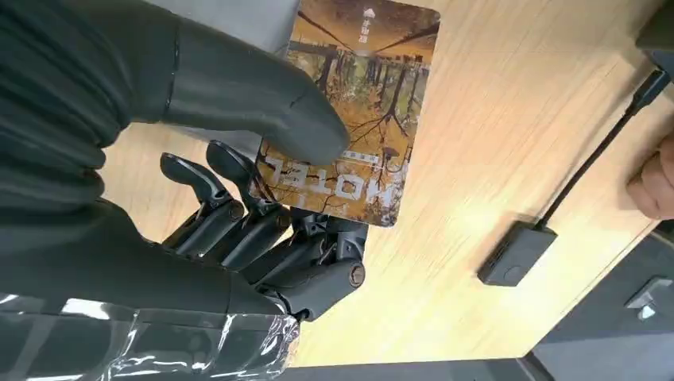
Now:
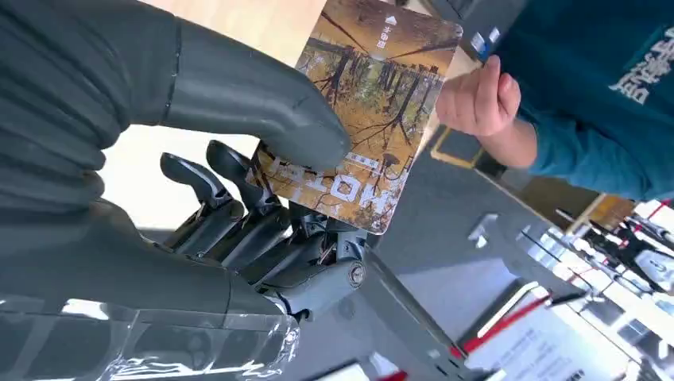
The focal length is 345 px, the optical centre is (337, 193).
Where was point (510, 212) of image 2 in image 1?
out of view
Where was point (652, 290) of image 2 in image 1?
out of view
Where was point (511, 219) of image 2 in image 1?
out of view
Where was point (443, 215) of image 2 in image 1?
hidden
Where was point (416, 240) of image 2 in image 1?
hidden
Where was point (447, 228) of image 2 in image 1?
[597, 293]
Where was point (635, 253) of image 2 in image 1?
out of view
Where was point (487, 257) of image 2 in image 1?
[657, 333]
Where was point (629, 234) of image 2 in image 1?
out of view
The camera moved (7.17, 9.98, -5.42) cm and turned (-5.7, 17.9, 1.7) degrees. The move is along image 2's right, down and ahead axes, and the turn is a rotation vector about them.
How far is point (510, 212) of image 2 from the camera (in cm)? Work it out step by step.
Match in image 1: out of view, so can't triangulate
Depth ≈ 360.3 cm
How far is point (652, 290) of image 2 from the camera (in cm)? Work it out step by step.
Match in image 1: out of view, so can't triangulate
Depth ≈ 314.5 cm
